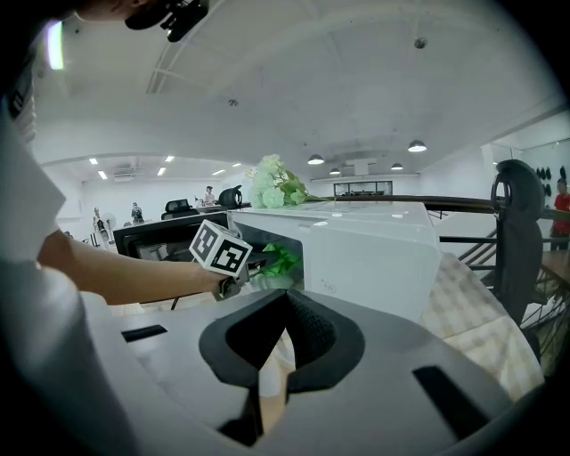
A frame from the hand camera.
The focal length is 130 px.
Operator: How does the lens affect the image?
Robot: It is a wide fisheye view with curved distortion and dark corners.
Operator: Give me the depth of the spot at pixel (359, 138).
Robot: 12.6 feet.
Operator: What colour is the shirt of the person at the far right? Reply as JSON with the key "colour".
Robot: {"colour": "red"}
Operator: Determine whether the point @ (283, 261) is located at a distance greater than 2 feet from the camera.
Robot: No.
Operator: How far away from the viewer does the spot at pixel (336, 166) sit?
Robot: 19.0 feet.
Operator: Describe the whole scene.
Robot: A gripper with dark jaws faces a white, box-shaped appliance with its door open, and someone's arm reaches toward the opening. Flowers lie on top of the appliance, and something green is inside it. Behind is a large room with office chairs, people and ceiling lights.
